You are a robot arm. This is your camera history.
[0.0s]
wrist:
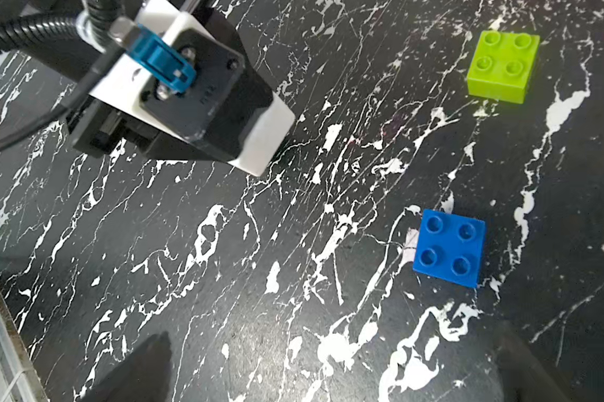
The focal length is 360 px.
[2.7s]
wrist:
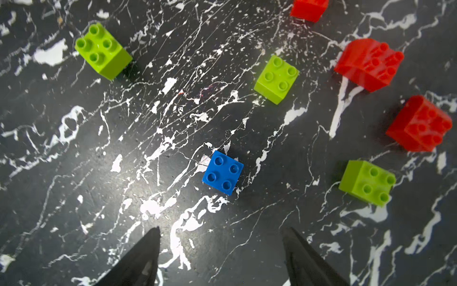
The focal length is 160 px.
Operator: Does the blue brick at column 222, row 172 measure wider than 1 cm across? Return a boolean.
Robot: True
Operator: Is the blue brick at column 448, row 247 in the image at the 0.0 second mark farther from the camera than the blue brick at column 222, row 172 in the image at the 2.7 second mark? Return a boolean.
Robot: True
